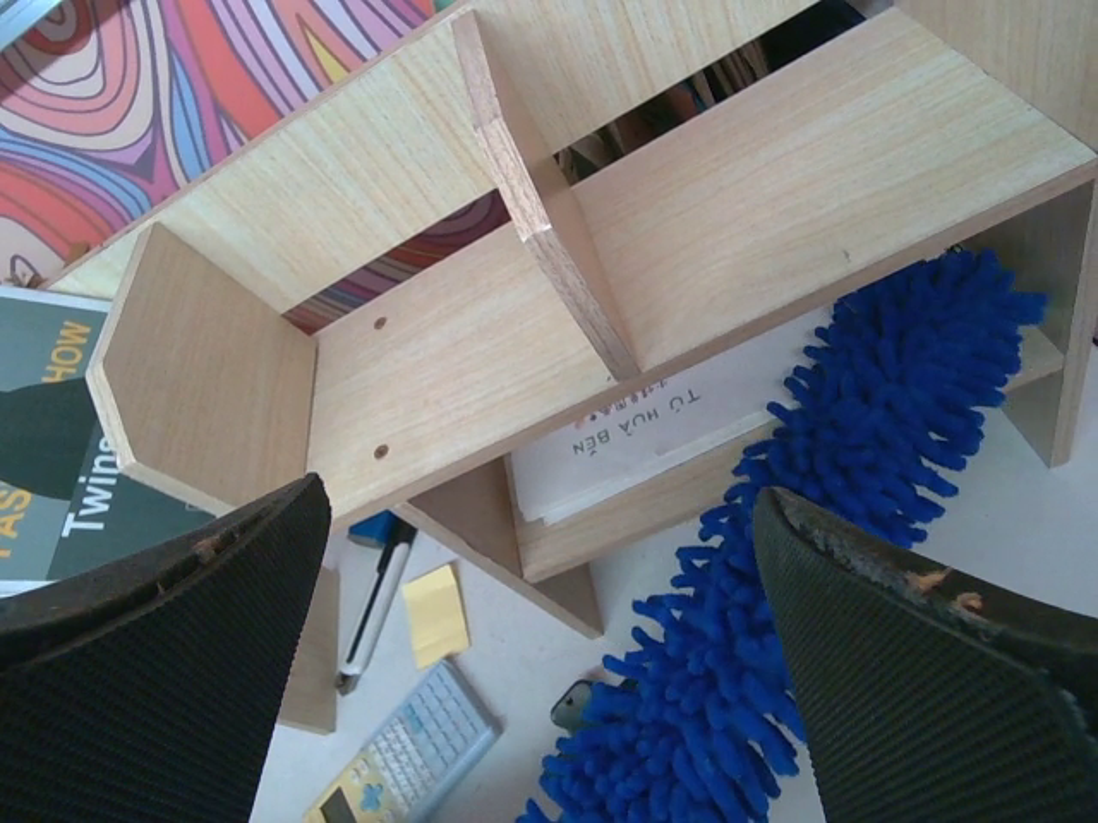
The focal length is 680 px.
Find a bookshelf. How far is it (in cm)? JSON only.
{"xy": [875, 155], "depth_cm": 28.9}
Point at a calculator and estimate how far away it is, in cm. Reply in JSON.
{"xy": [436, 736], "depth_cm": 50.4}
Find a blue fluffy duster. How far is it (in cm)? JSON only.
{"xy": [683, 741], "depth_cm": 27.6}
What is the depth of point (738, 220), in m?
0.307
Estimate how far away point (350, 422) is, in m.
0.364
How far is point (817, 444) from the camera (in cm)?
31.5
